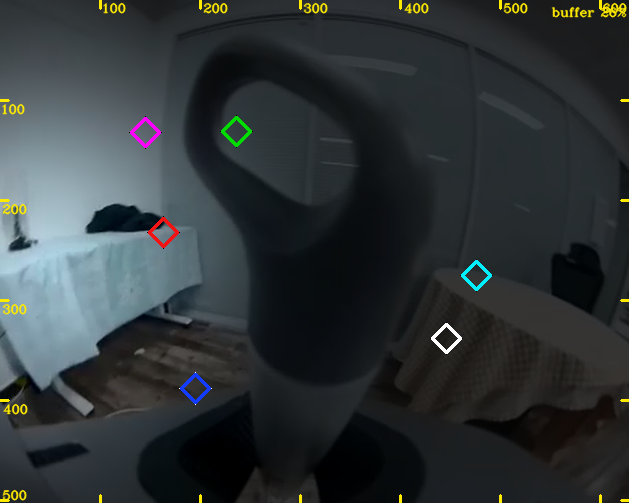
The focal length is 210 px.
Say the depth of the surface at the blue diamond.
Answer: 83.9 cm.
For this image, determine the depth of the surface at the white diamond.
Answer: 62.0 cm.
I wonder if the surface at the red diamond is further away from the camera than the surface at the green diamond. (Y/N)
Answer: N.
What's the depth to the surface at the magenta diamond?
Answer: 112.9 cm.
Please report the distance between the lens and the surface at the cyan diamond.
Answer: 101.6 cm.
